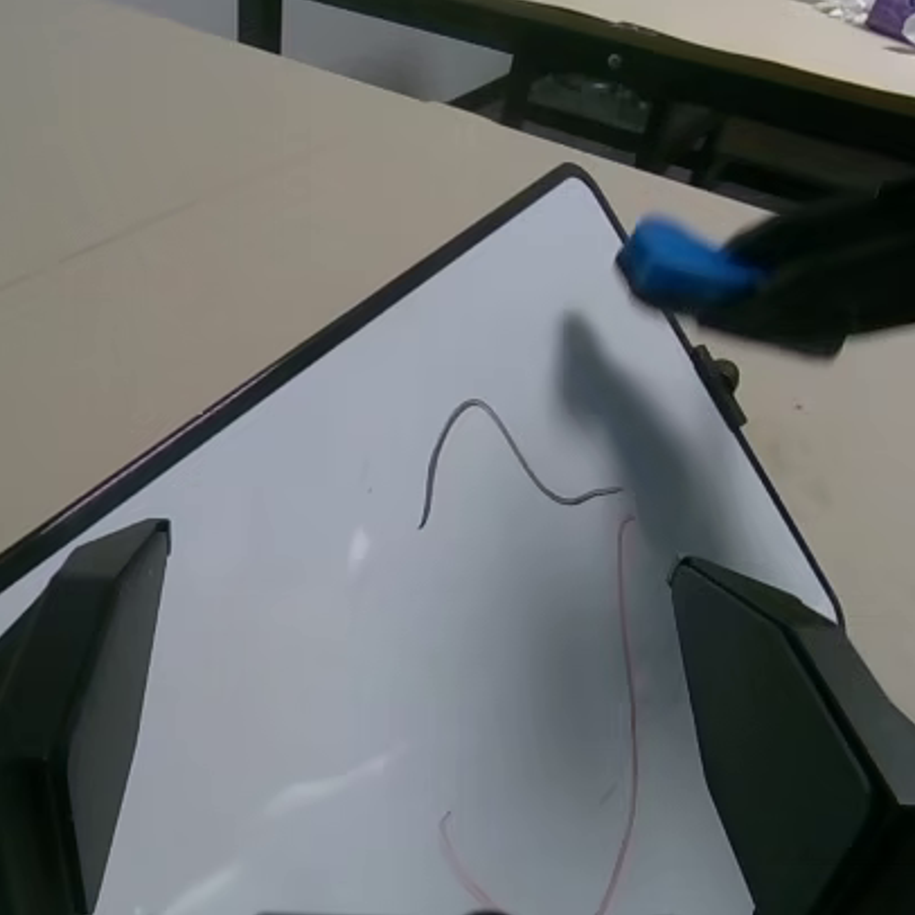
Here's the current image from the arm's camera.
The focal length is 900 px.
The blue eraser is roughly 0.022 metres across.
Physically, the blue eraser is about 0.034 metres in length.
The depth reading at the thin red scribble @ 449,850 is 0.178 metres.
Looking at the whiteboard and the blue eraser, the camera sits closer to the whiteboard.
